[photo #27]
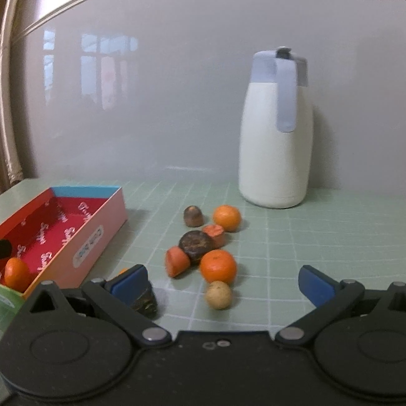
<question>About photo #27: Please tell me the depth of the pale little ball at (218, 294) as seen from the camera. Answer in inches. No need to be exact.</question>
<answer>8</answer>
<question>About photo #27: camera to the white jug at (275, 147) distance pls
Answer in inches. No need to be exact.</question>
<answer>14</answer>
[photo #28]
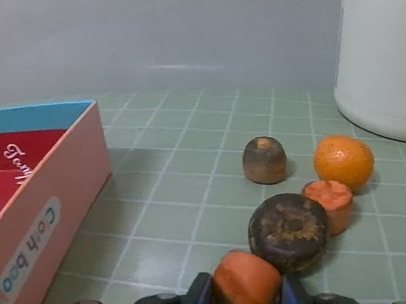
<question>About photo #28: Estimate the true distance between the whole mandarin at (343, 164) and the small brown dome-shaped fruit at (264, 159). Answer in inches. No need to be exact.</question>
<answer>2</answer>
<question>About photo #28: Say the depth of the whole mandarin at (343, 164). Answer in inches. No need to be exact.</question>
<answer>8</answer>
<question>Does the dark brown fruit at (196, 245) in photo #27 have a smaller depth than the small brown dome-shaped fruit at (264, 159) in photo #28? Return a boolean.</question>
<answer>false</answer>
